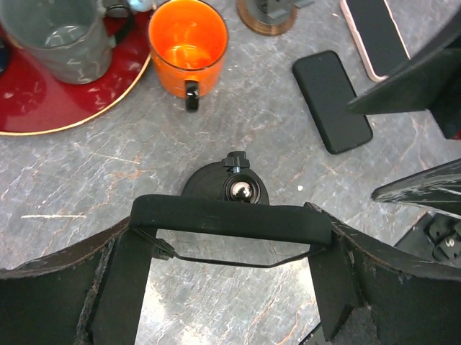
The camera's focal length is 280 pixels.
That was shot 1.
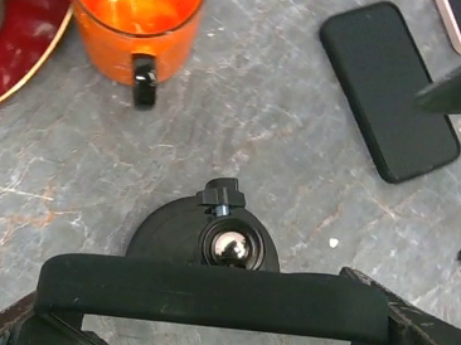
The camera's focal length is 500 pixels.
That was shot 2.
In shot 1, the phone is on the right.
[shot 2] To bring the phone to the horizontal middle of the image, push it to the left.
